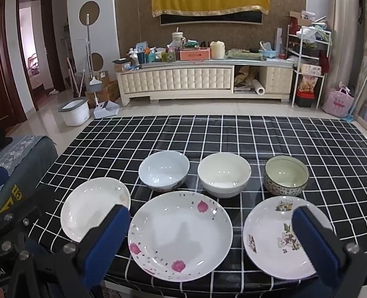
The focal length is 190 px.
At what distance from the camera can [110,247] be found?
8.8 centimetres

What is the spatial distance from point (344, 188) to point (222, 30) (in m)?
1.810

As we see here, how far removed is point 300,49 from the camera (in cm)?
129.2

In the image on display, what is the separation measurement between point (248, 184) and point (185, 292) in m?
0.267

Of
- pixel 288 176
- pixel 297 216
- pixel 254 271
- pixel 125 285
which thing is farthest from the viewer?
pixel 288 176

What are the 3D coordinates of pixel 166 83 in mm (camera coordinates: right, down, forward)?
(-169, -611, 1739)

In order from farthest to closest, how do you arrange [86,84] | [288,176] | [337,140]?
1. [86,84]
2. [337,140]
3. [288,176]

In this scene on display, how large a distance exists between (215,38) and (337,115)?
145.1 cm

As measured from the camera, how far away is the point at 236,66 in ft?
5.705

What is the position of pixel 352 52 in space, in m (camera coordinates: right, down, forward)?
(1.572, -0.952, 1.143)

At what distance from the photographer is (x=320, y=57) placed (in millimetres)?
1275

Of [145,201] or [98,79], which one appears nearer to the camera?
[145,201]

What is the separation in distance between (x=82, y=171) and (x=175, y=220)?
0.324 meters

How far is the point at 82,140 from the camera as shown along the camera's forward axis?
2.128 ft

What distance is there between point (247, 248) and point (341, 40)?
1.969 metres

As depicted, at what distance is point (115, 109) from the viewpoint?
1.819 metres

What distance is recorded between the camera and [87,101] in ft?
6.004

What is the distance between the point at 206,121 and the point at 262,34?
1563 millimetres

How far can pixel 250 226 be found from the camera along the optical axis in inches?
11.92

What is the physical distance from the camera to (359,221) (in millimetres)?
266

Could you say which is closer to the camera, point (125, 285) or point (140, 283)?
point (140, 283)

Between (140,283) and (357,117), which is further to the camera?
(357,117)

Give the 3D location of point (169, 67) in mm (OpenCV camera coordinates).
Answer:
(-143, -732, 1632)
